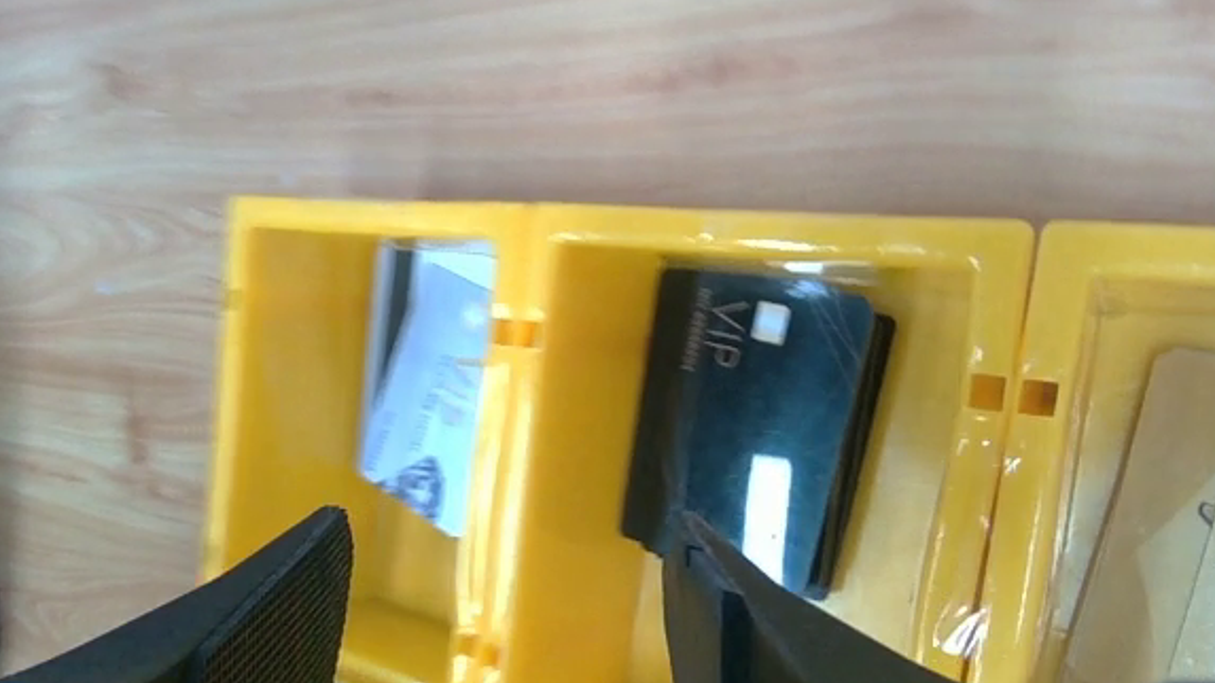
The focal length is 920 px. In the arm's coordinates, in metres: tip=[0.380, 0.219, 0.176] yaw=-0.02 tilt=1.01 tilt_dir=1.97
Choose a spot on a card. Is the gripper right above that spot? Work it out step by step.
Card: pixel (1196, 391)
Spot straight below the gripper: (775, 493)
Offset right in the picture: about 0.101 m
Offset up in the picture: about 0.028 m
Picture right, in the arm's axes = (cos(yaw), sin(yaw)) = (cos(-0.02), sin(-0.02)) = (1.000, -0.020)
Picture up, in the arm's axes = (-sin(yaw), cos(yaw)) = (0.020, 1.000)
Move = offset right * picture right + offset up * picture up = 0.101 * (1.000, -0.020) + 0.028 * (0.020, 1.000) = (0.102, 0.026) m
New position = tip + move = (0.380, 0.219) + (0.102, 0.026) = (0.482, 0.245) m
Distance to move = sqrt(0.102^2 + 0.026^2) = 0.105 m
Lined up (within 0.02 m)? 0.105 >= 0.02, so no
